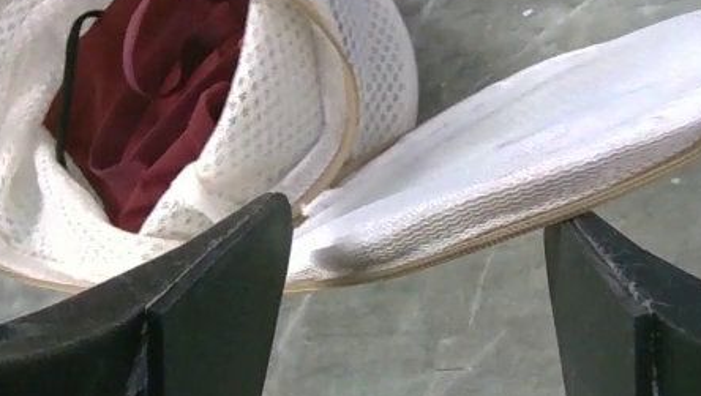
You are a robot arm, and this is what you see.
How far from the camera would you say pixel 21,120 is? 28.4 cm.
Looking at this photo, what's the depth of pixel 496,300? 26.9 cm.
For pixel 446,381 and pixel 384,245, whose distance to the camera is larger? Pixel 446,381.
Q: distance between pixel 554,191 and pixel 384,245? 4.2 cm.
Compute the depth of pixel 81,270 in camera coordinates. 25.0 cm.
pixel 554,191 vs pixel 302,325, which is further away Pixel 302,325.
